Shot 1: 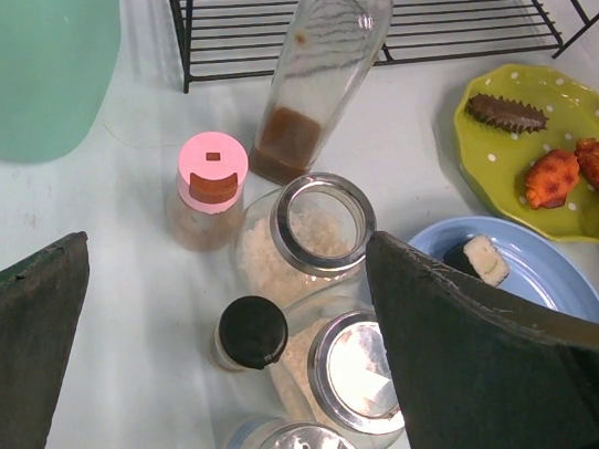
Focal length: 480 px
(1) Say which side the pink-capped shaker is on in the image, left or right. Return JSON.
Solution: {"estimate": "left"}
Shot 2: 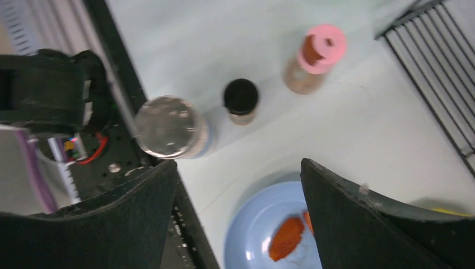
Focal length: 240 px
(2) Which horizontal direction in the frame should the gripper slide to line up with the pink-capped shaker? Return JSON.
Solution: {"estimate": "right"}
